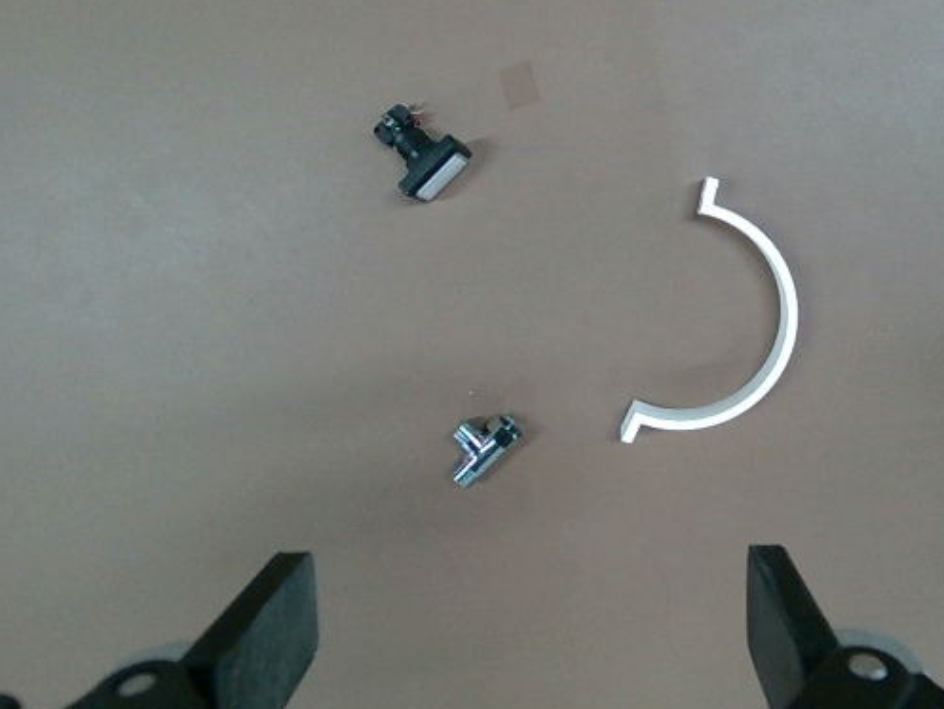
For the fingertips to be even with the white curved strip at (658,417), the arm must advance 35.2cm.
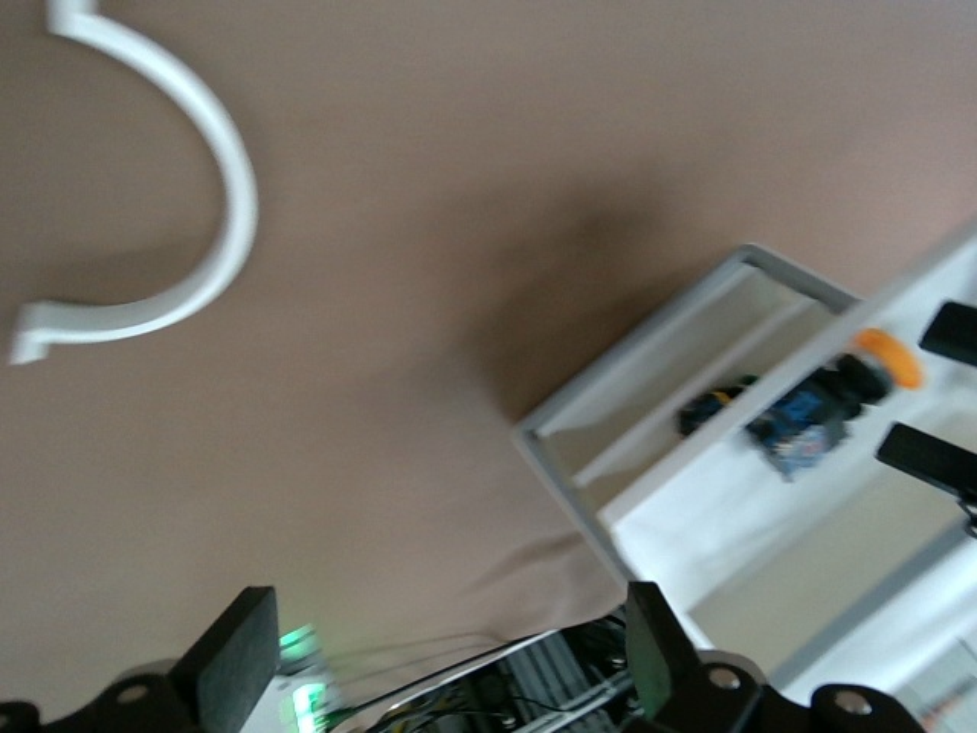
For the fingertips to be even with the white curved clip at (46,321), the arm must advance 15.8cm.
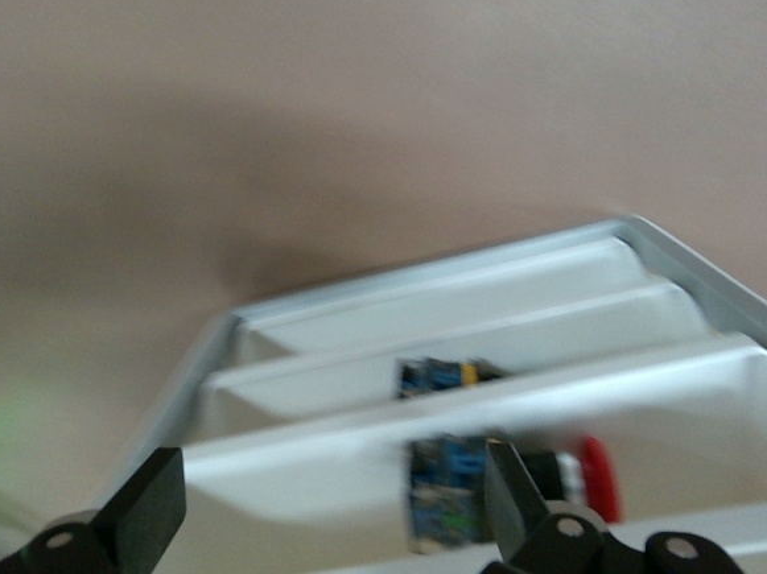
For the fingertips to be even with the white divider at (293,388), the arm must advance 11.4cm.
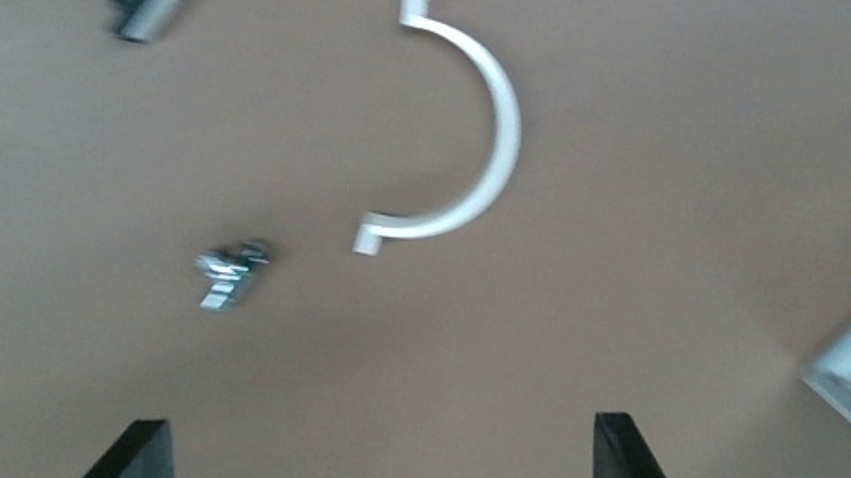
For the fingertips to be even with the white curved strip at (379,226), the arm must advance 36.4cm.
